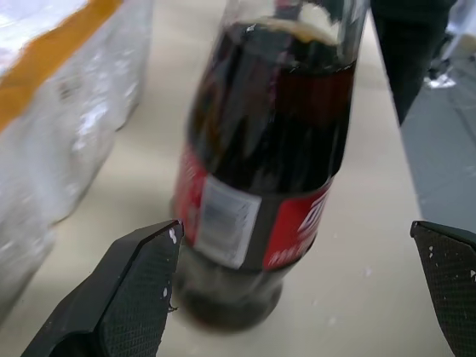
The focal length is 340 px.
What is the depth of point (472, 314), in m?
0.07
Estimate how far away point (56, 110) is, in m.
0.15
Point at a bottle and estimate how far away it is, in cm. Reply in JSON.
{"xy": [268, 121], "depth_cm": 9.5}
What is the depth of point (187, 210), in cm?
11.9
